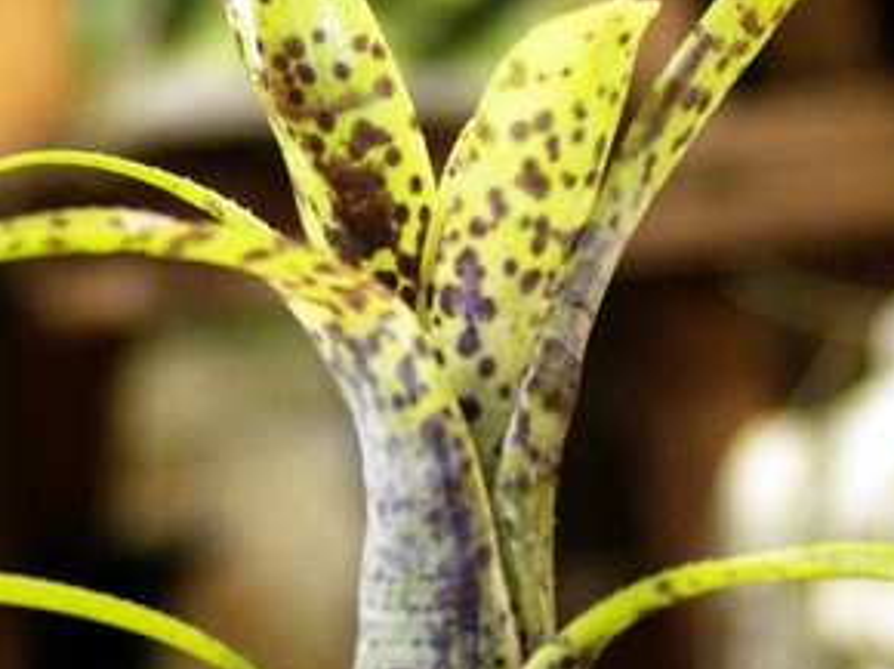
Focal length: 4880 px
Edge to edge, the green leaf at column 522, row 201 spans 1.7 centimeters.
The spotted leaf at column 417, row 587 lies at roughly 55.9 centimeters from the camera.
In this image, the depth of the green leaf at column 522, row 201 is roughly 56.7 centimeters.
